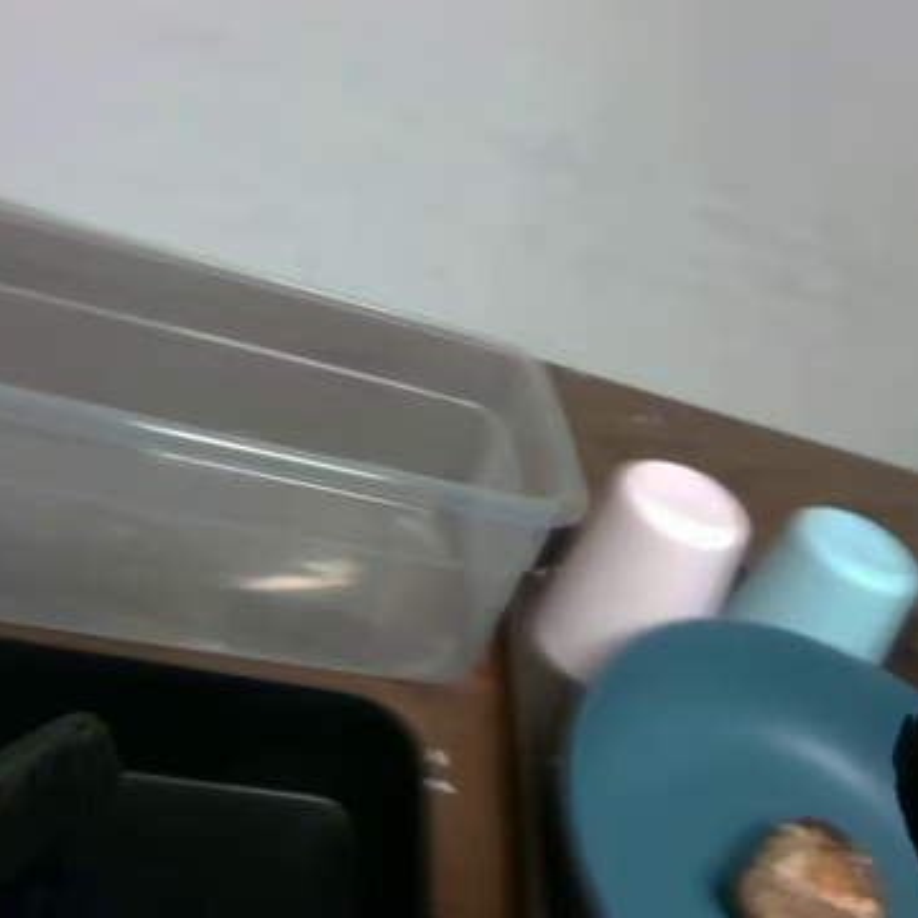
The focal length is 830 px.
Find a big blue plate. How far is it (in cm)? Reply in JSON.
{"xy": [735, 725], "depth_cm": 34.3}
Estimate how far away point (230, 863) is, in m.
0.242
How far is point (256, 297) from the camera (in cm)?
35.4
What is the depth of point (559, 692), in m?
0.344
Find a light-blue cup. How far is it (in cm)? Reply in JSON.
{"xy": [830, 587], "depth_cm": 34.6}
